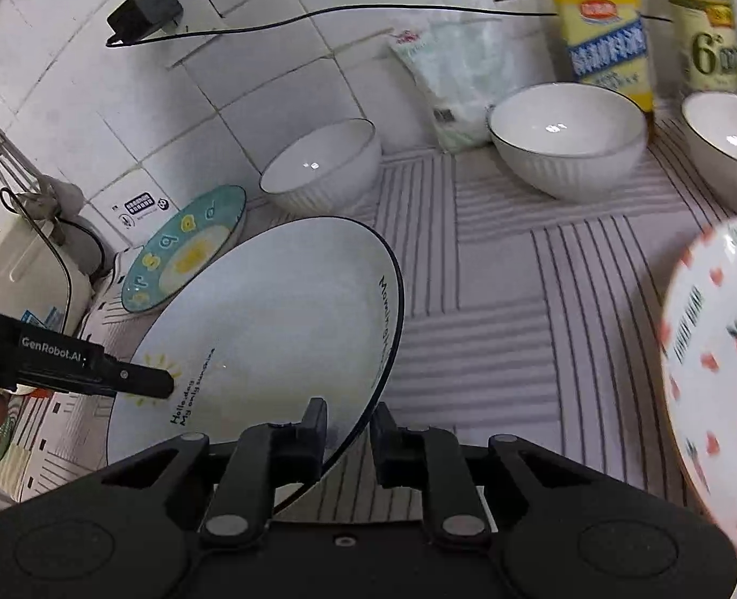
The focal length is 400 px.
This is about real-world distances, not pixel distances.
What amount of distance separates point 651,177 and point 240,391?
33.6 cm

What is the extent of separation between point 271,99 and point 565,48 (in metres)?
0.306

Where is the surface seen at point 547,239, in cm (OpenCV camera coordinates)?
(12.6, -4.3, 25.8)

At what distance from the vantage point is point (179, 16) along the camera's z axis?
0.302 meters

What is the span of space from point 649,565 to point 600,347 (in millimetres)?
180

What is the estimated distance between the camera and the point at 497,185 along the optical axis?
1.037 ft

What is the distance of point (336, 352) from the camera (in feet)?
0.617

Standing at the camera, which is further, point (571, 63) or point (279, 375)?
point (571, 63)

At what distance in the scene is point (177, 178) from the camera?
48.9 centimetres

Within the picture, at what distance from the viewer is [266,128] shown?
0.424m

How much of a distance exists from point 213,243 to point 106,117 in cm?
24.1

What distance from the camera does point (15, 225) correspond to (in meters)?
0.430

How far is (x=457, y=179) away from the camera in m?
0.343

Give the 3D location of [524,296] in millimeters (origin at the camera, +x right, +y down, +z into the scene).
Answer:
(98, -3, 238)

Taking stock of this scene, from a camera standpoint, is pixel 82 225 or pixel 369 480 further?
pixel 82 225

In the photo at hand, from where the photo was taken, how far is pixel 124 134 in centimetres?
42.8

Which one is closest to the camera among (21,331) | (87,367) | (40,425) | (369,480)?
(21,331)
